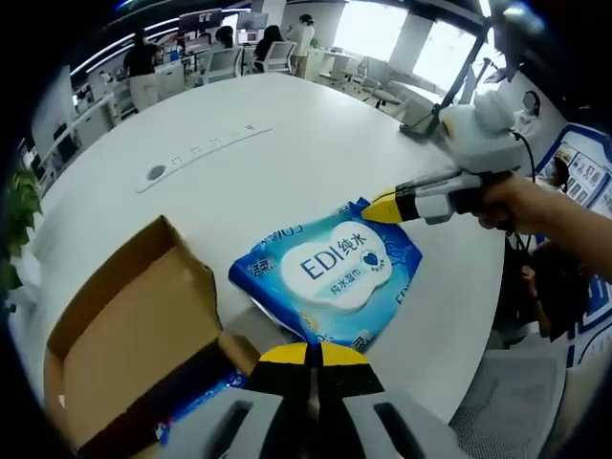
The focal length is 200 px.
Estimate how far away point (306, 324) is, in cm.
12.1
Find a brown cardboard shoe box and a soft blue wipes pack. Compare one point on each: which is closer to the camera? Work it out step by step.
Brown cardboard shoe box: pixel (156, 335), depth: about 9.7 cm
Soft blue wipes pack: pixel (330, 276), depth: about 14.5 cm
Compare the depths: 9.7 < 14.5
Closer: brown cardboard shoe box
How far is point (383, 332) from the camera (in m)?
0.20
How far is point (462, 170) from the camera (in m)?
0.15
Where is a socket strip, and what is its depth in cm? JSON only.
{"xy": [160, 171], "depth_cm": 26.2}
